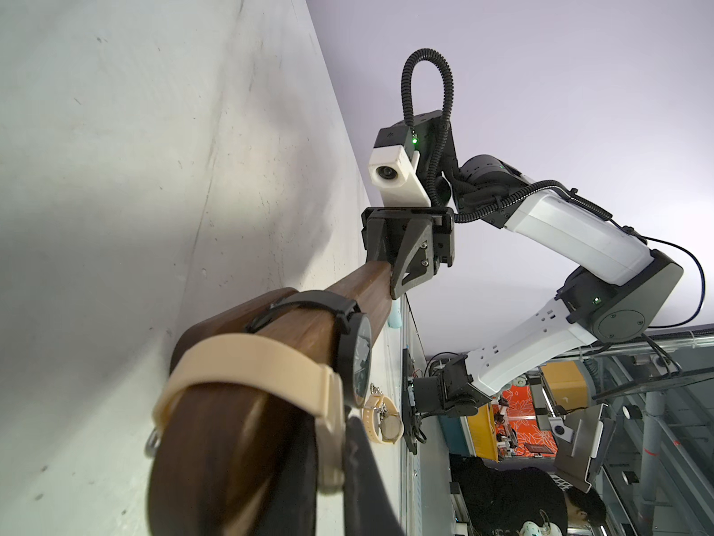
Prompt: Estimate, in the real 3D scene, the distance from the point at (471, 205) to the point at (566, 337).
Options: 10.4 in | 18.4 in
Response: 10.4 in

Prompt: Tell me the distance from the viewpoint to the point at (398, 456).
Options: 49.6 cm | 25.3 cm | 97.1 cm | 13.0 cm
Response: 49.6 cm

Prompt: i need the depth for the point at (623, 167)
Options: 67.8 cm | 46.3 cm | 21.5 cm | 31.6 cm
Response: 67.8 cm

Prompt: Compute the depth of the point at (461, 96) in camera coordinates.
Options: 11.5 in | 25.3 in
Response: 25.3 in

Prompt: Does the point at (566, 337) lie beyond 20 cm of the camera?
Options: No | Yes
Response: Yes

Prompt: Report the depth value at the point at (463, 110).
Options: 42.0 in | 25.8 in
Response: 25.8 in

